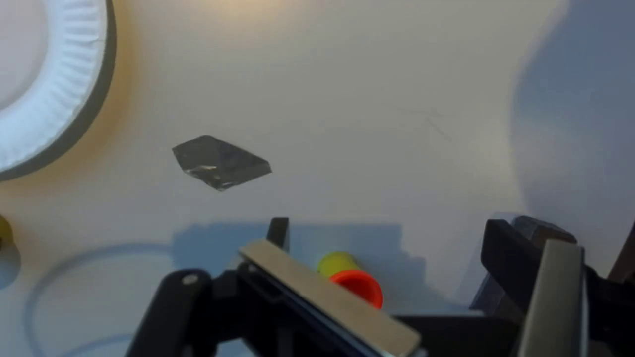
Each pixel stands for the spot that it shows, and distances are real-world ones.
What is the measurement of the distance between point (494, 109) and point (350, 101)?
0.126 meters

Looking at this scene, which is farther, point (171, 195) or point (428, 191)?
point (428, 191)

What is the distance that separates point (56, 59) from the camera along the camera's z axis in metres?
0.249

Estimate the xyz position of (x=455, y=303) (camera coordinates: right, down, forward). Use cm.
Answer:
(13.1, 11.9, 35.1)

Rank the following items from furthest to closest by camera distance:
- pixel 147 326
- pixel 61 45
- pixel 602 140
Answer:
pixel 602 140, pixel 61 45, pixel 147 326

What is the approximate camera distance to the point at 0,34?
0.244 metres

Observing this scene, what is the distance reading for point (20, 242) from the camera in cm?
28.4

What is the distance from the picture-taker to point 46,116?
25.0 centimetres

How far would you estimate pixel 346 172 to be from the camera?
30.6 cm

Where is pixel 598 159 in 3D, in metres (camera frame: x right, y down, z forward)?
(0.257, -0.019, 0.336)

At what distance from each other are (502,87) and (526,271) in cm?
22.3

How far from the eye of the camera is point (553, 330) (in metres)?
0.080

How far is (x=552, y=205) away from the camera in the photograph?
341 mm

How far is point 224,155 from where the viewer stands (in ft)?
0.945

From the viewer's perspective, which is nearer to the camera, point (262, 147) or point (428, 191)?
point (262, 147)

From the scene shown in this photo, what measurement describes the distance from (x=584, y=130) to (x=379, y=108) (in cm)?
19.2

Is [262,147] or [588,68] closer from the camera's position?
[262,147]

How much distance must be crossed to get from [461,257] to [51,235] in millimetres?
348

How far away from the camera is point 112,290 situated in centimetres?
30.4

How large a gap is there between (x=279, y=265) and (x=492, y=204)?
279 millimetres

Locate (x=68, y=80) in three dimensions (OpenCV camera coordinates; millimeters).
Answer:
(-171, -68, 248)

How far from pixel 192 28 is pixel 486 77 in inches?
9.27

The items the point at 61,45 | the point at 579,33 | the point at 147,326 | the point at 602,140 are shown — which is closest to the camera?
the point at 147,326
